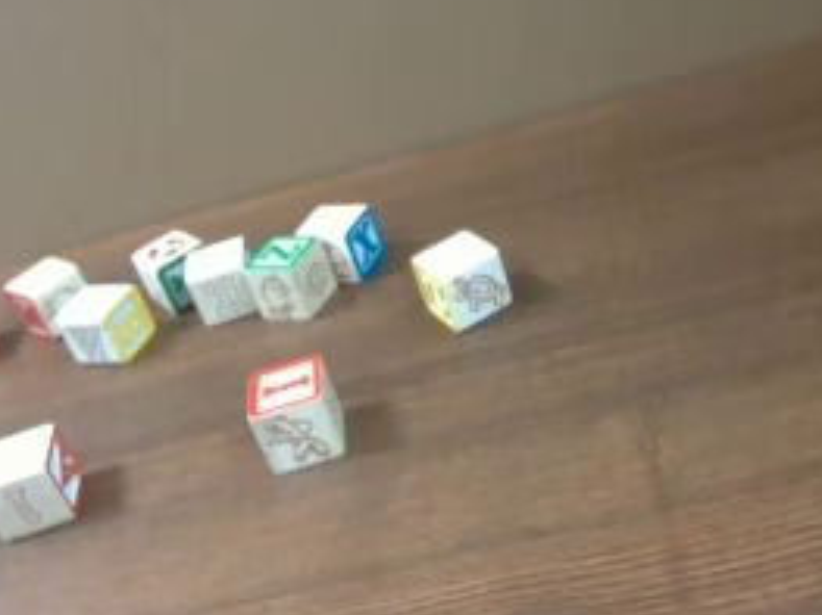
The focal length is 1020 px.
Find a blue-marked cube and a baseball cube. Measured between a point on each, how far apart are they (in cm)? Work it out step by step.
Blue-marked cube: at (345, 226), depth ≈ 50.5 cm
Baseball cube: at (289, 391), depth ≈ 39.2 cm
Gap in the image plane ≈ 6.5 cm
Depth gap = 50.5 - 39.2 = 11.3 cm
Distance = sqrt(gap in the image plane^2 + depth gap^2) = sqrt(6.5^2 + 11.3^2) = 13.0 cm
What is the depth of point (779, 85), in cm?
58.5
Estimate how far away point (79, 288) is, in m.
0.55
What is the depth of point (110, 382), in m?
0.49
